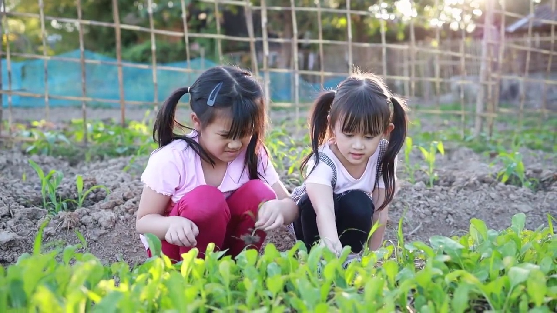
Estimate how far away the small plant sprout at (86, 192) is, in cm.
270.8
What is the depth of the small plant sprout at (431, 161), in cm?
331.1
